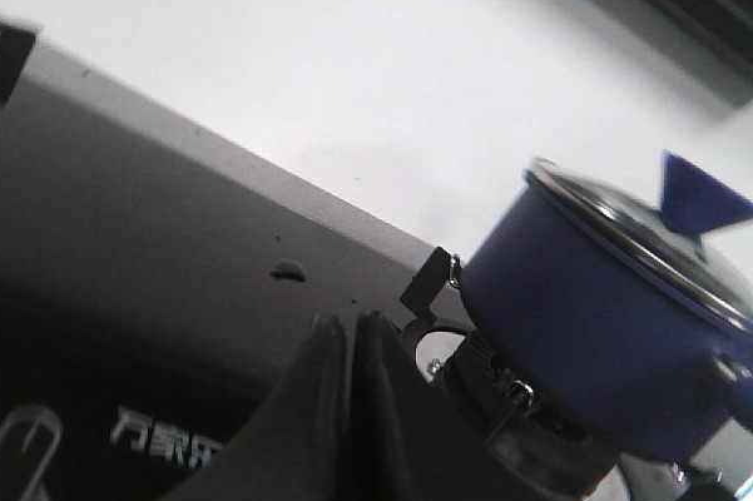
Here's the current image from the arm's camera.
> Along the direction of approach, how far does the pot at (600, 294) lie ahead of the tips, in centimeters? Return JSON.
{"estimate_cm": 15.6}
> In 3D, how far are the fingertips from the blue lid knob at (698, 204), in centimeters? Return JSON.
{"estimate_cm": 27.4}
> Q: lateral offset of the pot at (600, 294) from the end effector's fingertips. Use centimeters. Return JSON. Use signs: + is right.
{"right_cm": 11.9}
